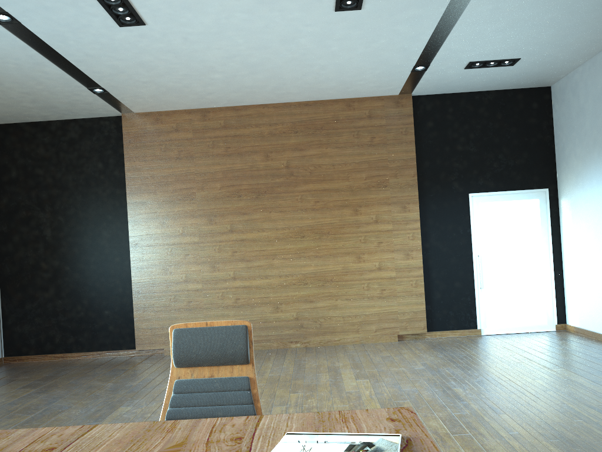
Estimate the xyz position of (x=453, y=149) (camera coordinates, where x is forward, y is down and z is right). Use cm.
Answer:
(795, -154, 233)

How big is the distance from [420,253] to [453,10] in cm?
364

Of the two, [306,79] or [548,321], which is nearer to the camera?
[306,79]

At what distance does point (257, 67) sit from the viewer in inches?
251

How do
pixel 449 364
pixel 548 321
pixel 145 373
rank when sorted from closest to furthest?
pixel 449 364
pixel 145 373
pixel 548 321

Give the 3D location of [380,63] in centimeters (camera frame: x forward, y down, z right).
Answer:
(648, -232, 99)

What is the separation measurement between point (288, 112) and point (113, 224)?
3.21 meters

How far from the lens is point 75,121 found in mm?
8070

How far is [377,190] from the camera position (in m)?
7.87

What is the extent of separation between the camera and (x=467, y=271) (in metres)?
7.94

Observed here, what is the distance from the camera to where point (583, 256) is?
7.29m

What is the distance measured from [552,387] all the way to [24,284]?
7415 millimetres

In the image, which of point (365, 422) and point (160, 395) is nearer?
point (365, 422)

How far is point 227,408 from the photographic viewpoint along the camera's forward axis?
7.75 ft

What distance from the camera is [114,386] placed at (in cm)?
610

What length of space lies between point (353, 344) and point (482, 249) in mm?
2445

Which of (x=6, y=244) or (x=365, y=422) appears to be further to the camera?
(x=6, y=244)

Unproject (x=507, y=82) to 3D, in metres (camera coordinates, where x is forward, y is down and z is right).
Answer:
(7.61, -2.44, 3.01)

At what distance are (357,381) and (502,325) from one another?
3401 millimetres

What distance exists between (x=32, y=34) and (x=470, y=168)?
600 centimetres

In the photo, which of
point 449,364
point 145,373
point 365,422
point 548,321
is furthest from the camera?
point 548,321

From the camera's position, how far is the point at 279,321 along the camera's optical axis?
7892 millimetres

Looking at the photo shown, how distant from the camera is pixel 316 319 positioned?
25.9 ft
